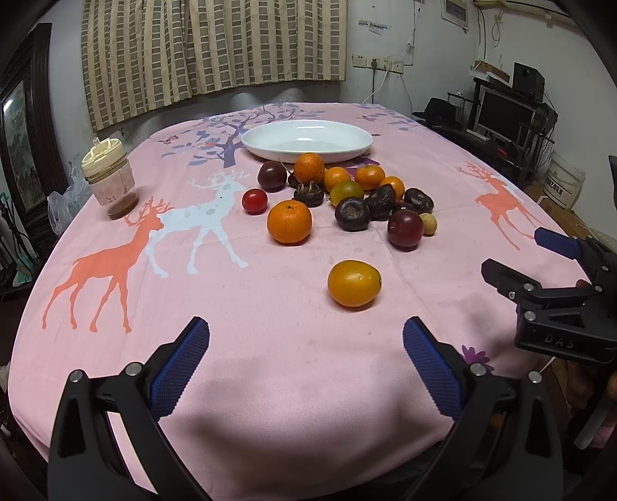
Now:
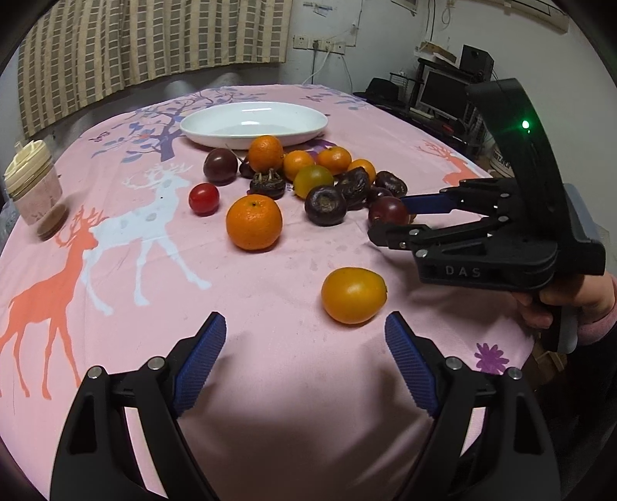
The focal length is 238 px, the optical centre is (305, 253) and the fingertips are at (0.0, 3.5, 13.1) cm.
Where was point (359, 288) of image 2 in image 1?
[356, 276]
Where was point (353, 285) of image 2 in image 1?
[352, 274]
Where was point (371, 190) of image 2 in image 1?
[396, 204]
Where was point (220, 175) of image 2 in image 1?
[271, 184]
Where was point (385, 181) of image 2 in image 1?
[412, 197]
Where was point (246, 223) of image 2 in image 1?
[280, 221]
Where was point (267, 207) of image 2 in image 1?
[299, 210]
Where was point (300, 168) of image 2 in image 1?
[336, 182]
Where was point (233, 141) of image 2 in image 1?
[285, 155]
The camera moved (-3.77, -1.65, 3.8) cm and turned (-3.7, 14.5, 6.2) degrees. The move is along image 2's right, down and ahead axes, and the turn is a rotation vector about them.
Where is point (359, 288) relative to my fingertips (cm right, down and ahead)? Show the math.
Same point in image 1: (356, 276)
Lens distortion: small
Without the rotation = (356, 276) rotated by (3.7, -14.5, -6.2) degrees = (296, 258)
Disparity in x = 296 - 359 = -63 px
Pixels from centre = 296 - 305 = -9 px
Depth = (focal length * move right - pixels from centre * move ahead) / disparity = (238 * (-3.77) - (-9) * 3.8) / (-63) = (-897.26 - (-34.2)) / (-63) = -863.06 / (-63) = 13.7 cm
Right of the camera = (x - centre x) * depth / focal length = (359 - 305) * 13.7 / 238 = 3.1 cm
Down from the camera = (y - centre y) * depth / focal length = (288 - 253) * 13.7 / 238 = 2.0 cm
From the fingertips = (right, down, depth) - fingertips = (3.1, 2.0, 13.7) - (0.0, 3.5, 13.1) = (3.1, -1.5, 0.6) cm
Between the fingers? maybe
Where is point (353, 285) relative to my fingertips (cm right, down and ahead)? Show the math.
Same point in image 1: (352, 274)
Lens distortion: small
Without the rotation = (352, 274) rotated by (3.7, -14.5, -6.2) degrees = (292, 256)
Disparity in x = 292 - 353 = -61 px
Pixels from centre = 292 - 305 = -13 px
Depth = (focal length * move right - pixels from centre * move ahead) / disparity = (238 * (-3.77) - (-13) * 3.8) / (-61) = (-897.26 - (-49.4)) / (-61) = -847.86 / (-61) = 13.9 cm
Right of the camera = (x - centre x) * depth / focal length = (353 - 305) * 13.9 / 238 = 2.8 cm
Down from the camera = (y - centre y) * depth / focal length = (285 - 253) * 13.9 / 238 = 1.9 cm
From the fingertips = (right, down, depth) - fingertips = (2.8, 1.9, 13.9) - (0.0, 3.5, 13.1) = (2.8, -1.6, 0.8) cm
Between the fingers? maybe
